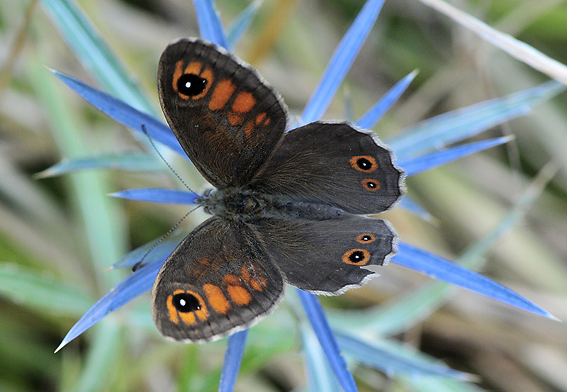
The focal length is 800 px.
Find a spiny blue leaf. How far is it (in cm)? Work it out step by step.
Position in the image: (461, 277)
Edges: (399, 252), (552, 315)
Size in the image = √((552 - 399)² + (315 - 252)²) = 165 px
Physical size ≈ 2.3 cm
Depth = focal length × physical size / size in the image = 800 × 2.3 / 165 = 11.2 cm
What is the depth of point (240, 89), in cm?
10.7
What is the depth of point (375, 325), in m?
0.14
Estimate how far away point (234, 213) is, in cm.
12.2
